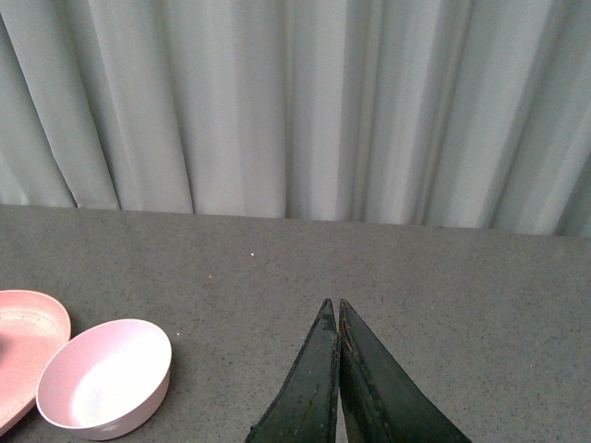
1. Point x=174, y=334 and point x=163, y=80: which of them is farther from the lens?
Point x=163, y=80 is further.
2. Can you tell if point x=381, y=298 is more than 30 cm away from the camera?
yes
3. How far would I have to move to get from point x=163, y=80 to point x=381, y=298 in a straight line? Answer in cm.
Approximately 45.9 cm.
